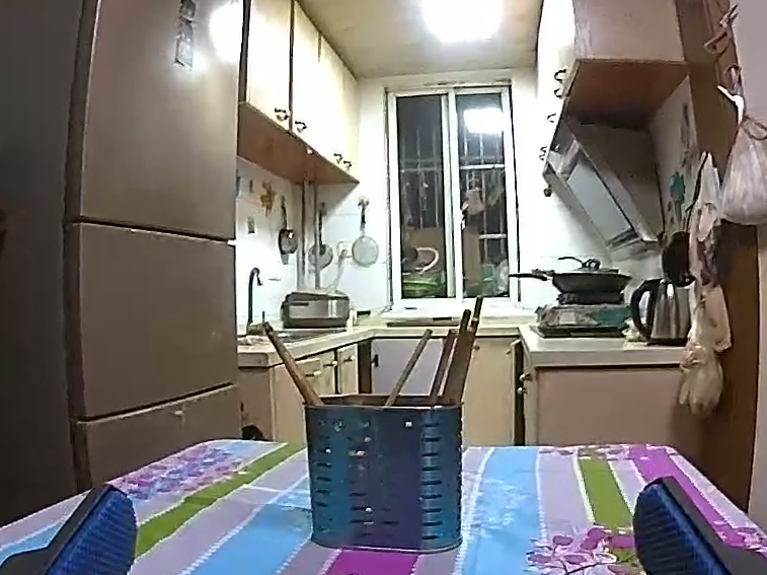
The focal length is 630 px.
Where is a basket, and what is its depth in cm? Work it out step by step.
Pixel: (386, 470)
Endpoints: (309, 474), (460, 474)
Span in pixels = 460 − 309 = 151 px
Actual span ≈ 14.2 cm
Distance from the camera = focal length × actual span ÷ span in pixels = 630 × 14.2 ÷ 151 = 59.2 cm
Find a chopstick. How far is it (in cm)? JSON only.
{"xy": [302, 382], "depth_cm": 57.8}
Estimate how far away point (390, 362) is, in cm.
332.6
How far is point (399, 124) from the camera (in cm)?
385.4
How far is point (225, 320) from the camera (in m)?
1.464
